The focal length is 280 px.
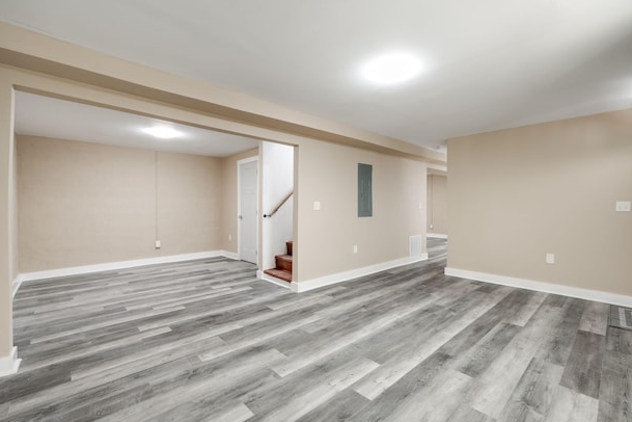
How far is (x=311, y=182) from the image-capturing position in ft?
14.0

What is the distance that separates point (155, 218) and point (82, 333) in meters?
3.60

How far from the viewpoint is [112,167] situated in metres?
5.55

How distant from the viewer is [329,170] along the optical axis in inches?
178

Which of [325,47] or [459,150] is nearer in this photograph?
[325,47]

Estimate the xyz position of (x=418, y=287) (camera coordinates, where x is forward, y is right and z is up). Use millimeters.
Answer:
(4256, 1558, -1153)

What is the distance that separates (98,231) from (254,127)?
4.08 meters

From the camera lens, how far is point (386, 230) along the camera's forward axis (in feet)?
18.2

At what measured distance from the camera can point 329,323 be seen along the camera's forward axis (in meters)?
2.97

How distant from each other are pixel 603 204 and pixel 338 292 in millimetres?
3621

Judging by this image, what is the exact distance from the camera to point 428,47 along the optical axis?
2135 millimetres

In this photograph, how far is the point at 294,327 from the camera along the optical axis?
2.88 metres

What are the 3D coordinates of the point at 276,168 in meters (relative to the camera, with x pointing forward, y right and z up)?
(5.07, -0.71, 0.76)

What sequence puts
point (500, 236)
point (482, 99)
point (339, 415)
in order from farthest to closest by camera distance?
point (500, 236) → point (482, 99) → point (339, 415)

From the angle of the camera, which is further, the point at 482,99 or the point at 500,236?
the point at 500,236

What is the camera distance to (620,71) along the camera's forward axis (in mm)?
2463

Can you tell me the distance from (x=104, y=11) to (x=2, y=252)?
1.84 meters

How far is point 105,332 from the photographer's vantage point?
2.84 m

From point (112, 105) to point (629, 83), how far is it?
16.2 feet

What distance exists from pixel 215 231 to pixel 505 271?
6.07m

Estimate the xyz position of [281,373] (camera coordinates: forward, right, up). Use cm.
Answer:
(211, -25, -120)

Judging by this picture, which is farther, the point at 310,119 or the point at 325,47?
the point at 310,119

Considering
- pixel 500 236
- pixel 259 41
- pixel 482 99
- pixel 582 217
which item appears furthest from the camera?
pixel 500 236
